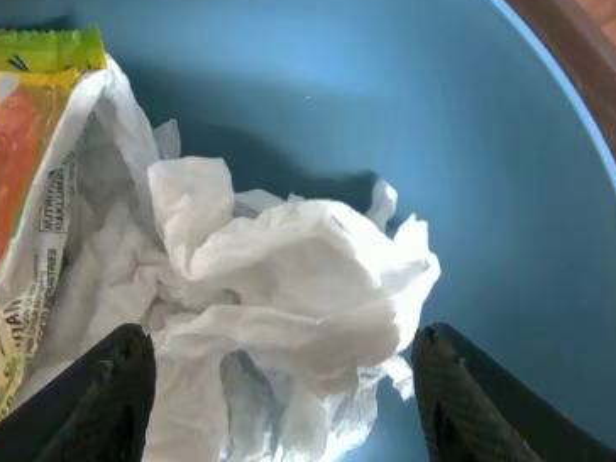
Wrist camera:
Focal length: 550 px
Q1. From the tips of the fingers, how far forward along the approach axis is the bowl seen at 346,66 in inches? Tell me briefly.
A1. 2.2 inches in the pointing direction.

Q2. Work out how far left or right the bowl seen at 346,66 is from the claw. (Unit: inches) Answer in a sentence.
A2. It comes to 0.7 inches right.

Q3. tell me up or down in the wrist image to point at the bowl seen at 346,66
Tell me briefly.
A3. Up, in its own frame.

